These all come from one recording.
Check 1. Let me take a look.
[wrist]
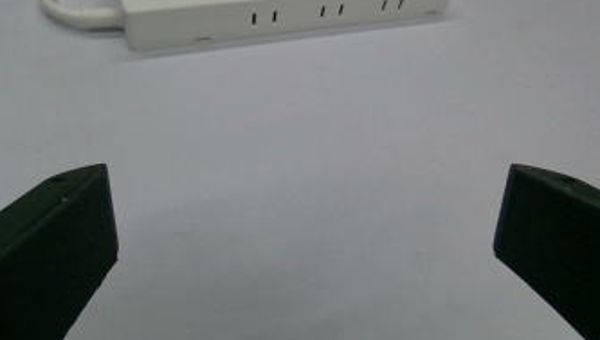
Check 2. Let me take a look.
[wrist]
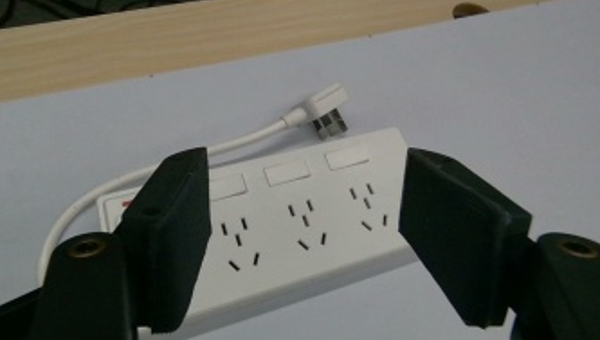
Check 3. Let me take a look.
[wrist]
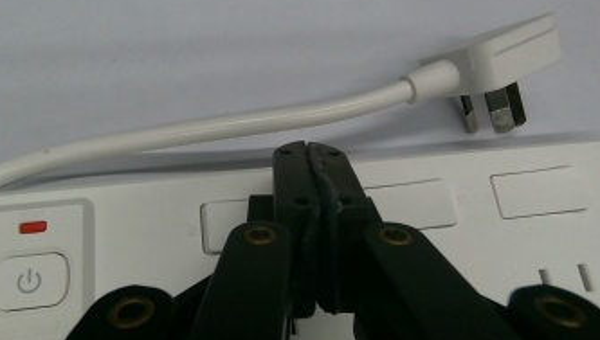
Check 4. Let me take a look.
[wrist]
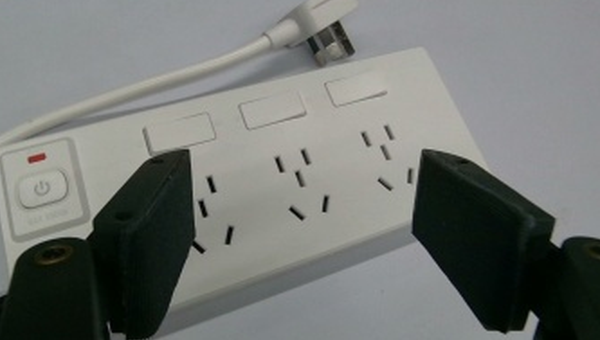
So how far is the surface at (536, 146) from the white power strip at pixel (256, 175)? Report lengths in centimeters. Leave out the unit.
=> 16.8
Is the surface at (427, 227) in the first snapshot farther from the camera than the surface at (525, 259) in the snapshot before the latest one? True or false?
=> True.
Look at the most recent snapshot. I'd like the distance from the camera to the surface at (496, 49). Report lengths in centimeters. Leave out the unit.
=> 25.3
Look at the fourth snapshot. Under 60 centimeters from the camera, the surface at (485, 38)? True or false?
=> True.
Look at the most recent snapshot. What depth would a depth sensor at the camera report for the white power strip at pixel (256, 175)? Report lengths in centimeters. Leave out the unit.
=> 17.0
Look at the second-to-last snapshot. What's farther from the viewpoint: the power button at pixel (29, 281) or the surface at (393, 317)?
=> power button at pixel (29, 281)
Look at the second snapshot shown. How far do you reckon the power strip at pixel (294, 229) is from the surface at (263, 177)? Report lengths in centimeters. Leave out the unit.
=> 4.0
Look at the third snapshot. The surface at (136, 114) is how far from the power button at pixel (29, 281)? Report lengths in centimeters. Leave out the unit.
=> 6.7
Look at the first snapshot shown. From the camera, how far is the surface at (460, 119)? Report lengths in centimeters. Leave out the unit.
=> 21.8
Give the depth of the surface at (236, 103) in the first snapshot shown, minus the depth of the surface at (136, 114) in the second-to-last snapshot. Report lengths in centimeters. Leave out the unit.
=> 6.0
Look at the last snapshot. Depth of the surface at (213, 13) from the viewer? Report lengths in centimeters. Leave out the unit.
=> 22.5
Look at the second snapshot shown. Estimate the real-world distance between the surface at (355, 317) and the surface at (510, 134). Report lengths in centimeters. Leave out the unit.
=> 21.0
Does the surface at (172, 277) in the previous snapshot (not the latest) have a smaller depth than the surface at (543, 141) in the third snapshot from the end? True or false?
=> True.
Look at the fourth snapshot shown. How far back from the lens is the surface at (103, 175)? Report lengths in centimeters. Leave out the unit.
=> 15.7
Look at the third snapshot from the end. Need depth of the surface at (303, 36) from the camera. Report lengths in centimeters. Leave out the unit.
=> 38.2
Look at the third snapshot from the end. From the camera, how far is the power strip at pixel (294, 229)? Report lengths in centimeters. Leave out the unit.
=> 24.4
